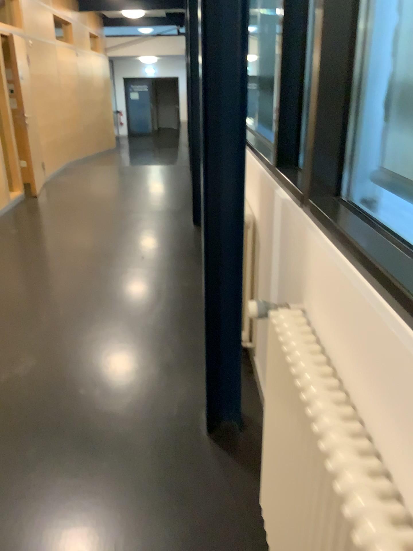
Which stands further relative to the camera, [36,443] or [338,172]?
[36,443]

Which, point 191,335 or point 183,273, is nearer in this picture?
point 191,335

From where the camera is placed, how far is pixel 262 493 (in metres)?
1.42

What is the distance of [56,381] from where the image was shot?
96.3 inches

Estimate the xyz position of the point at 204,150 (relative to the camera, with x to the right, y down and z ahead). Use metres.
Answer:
(0.00, -0.43, 1.68)

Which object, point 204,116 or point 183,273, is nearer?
point 204,116

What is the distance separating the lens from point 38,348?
2.74 m

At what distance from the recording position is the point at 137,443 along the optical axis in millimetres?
2012

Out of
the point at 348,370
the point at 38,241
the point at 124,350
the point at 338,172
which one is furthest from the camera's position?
the point at 38,241

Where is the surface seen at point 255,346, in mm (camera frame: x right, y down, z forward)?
(237, 362, 2168)

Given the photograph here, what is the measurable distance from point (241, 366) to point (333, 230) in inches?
57.9

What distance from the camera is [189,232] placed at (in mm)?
4664

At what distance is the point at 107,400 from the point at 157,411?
0.88 ft

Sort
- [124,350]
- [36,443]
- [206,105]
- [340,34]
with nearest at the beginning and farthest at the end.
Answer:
1. [340,34]
2. [206,105]
3. [36,443]
4. [124,350]

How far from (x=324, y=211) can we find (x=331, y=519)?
798 millimetres

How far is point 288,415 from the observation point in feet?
3.63

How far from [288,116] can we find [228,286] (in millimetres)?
709

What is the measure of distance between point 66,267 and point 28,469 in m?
2.28

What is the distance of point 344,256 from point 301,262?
0.42 m

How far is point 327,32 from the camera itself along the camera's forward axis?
1218 millimetres

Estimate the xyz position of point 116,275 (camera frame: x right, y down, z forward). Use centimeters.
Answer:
(-73, 5, 376)

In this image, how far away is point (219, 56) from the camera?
1520mm

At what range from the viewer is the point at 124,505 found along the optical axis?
1710 millimetres
